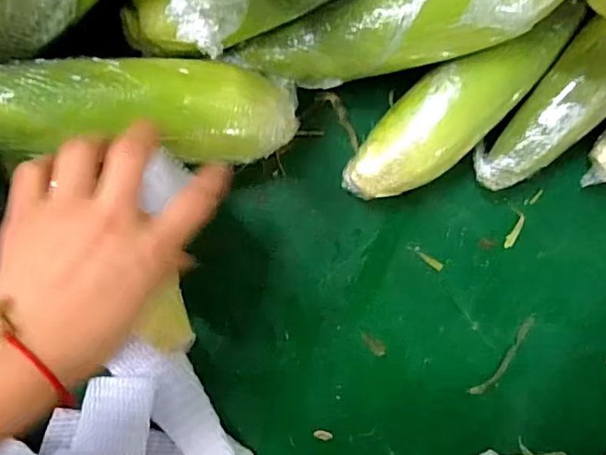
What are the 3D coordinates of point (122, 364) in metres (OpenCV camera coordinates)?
(-0.138, 0.108, 0.420)

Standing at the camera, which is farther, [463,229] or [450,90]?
[463,229]

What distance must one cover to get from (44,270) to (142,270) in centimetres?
4.5

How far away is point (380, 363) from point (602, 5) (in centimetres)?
28.7

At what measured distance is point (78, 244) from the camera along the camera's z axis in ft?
0.914

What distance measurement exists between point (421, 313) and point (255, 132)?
19.6 centimetres

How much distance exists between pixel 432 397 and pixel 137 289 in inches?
10.85

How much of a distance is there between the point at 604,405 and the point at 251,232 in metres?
0.336

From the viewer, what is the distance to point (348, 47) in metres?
0.374

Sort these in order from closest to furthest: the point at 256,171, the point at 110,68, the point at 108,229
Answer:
the point at 108,229
the point at 110,68
the point at 256,171

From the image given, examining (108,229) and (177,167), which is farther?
(177,167)

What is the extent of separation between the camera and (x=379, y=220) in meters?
0.436

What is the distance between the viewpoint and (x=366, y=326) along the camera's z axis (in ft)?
1.437

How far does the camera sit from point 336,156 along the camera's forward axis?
43.4cm

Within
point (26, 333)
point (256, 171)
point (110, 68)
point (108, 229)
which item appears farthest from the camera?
point (256, 171)

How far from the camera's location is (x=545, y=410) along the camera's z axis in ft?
1.458

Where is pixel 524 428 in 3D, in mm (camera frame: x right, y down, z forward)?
(187, 170, 441)

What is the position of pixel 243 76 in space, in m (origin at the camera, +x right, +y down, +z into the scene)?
(-0.039, -0.099, 0.383)

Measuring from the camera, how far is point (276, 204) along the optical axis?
43.6 centimetres

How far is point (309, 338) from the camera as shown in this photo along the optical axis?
43.9cm

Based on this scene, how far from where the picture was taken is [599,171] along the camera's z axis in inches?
16.56

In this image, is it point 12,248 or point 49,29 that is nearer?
point 12,248

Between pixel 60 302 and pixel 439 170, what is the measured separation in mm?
269
